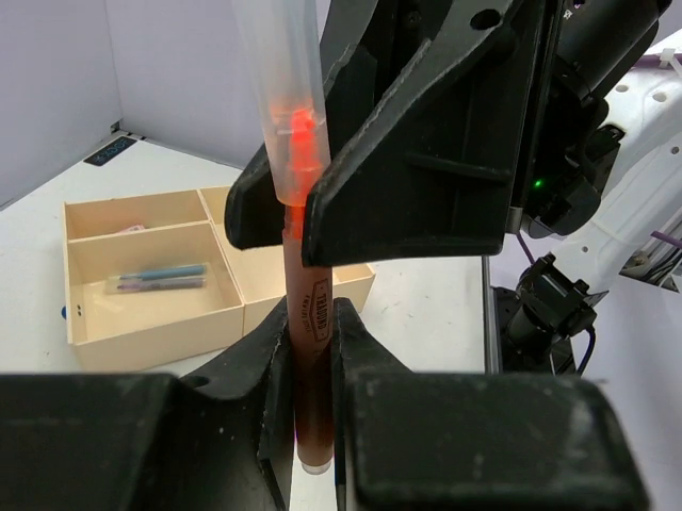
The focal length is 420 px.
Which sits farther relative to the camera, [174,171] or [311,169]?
[174,171]

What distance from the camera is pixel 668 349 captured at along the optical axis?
0.631 metres

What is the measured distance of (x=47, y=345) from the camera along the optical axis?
44.9 centimetres

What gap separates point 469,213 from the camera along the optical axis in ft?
0.414

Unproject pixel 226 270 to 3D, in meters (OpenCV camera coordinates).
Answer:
(-0.126, 0.014, 0.494)

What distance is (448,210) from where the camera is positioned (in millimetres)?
122

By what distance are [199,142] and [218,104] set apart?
0.313ft

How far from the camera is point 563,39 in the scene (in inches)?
7.36

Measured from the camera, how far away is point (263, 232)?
3.99 inches

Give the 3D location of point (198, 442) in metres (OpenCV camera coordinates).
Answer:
(-0.015, 0.020, 0.046)

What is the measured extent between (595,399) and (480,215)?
3.90 inches

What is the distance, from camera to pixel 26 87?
610 millimetres

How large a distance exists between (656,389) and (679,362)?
8.7 cm

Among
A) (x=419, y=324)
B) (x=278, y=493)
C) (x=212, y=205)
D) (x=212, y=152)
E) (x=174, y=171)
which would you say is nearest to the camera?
(x=278, y=493)

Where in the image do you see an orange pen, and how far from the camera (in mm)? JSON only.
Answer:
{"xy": [310, 362], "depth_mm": 106}

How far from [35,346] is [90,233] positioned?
0.164 meters

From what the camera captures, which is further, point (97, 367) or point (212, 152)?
point (212, 152)

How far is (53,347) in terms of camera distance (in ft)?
1.475
